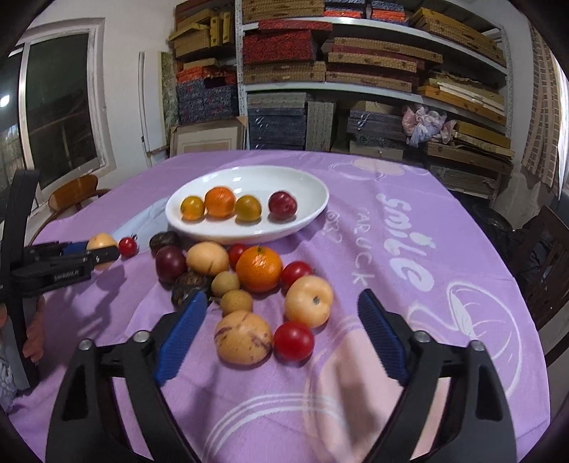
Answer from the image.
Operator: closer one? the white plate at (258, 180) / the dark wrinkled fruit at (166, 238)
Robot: The dark wrinkled fruit
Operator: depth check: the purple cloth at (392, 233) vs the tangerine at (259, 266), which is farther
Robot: The purple cloth
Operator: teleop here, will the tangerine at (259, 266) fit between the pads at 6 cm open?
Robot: Yes
